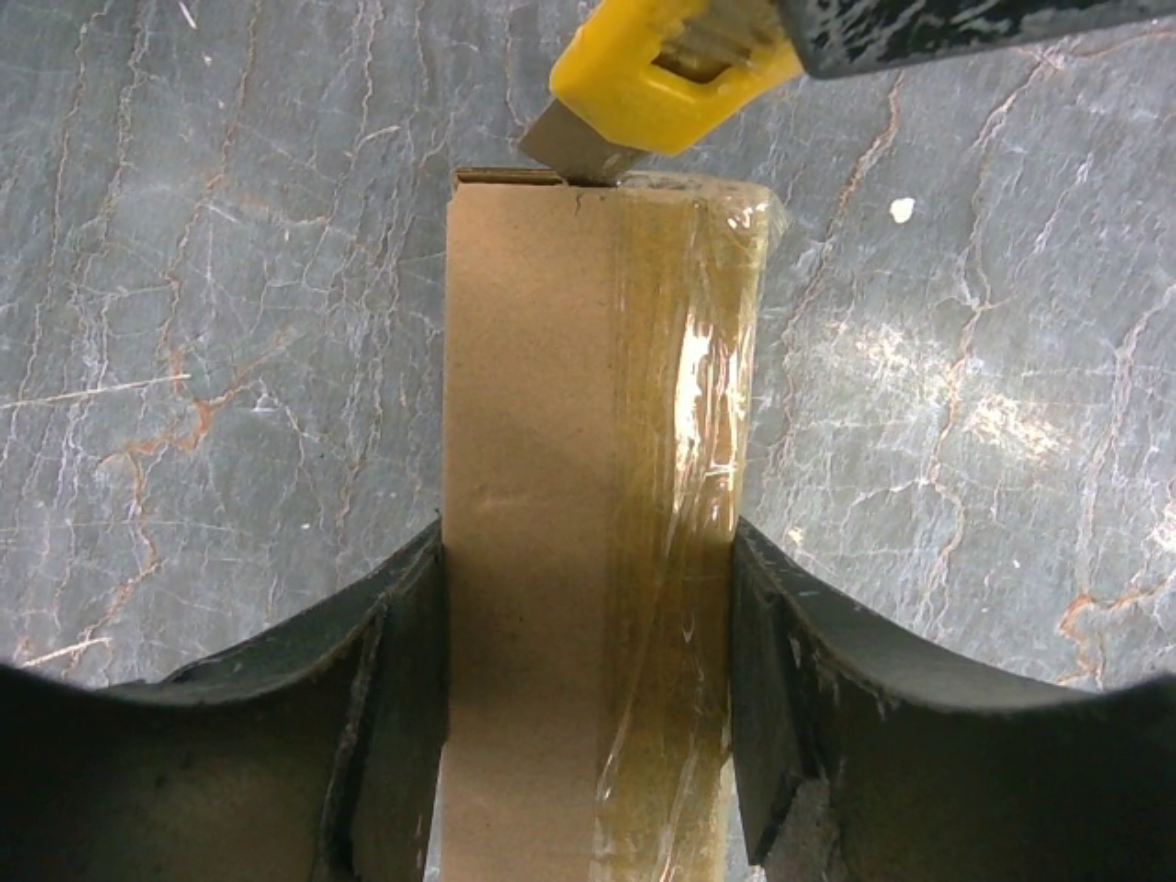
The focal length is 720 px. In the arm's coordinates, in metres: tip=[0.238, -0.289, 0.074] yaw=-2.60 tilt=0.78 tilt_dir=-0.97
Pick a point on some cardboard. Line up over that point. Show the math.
Cardboard: pixel (601, 304)
Going straight down, the gripper lands at: (587, 536)
Offset right in the image ~ 0.005 m
Offset up in the image ~ 0.045 m
Image right, in the arm's axes = (cos(yaw), sin(yaw)) = (cos(-2.60), sin(-2.60)) = (-0.857, -0.516)
Image up, in the arm's axes = (-sin(yaw), cos(yaw)) = (0.516, -0.857)
Move = offset right * image right + offset up * image up = 0.005 * (-0.857, -0.516) + 0.045 * (0.516, -0.857) = (0.019, -0.041) m
Goal = tip + move = (0.238, -0.289) + (0.019, -0.041) = (0.257, -0.330) m
Length of the move = sqrt(0.019**2 + (-0.041)**2) = 0.045 m
Already lined up (within 0.02 m)? 0.045 >= 0.02, so no
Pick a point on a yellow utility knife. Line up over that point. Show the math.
Yellow utility knife: pixel (655, 72)
Going straight down, the gripper lands at: (587, 536)
Offset right in the image ~ 0.012 m
Offset up in the image ~ 0.069 m
Image right, in the arm's axes = (cos(yaw), sin(yaw)) = (cos(-2.60), sin(-2.60)) = (-0.857, -0.516)
Image up, in the arm's axes = (-sin(yaw), cos(yaw)) = (0.516, -0.857)
Move = offset right * image right + offset up * image up = 0.012 * (-0.857, -0.516) + 0.069 * (0.516, -0.857) = (0.025, -0.065) m
Goal = tip + move = (0.238, -0.289) + (0.025, -0.065) = (0.263, -0.354) m
Length of the move = sqrt(0.025**2 + (-0.065)**2) = 0.070 m
Already lined up (within 0.02 m)? 0.070 >= 0.02, so no
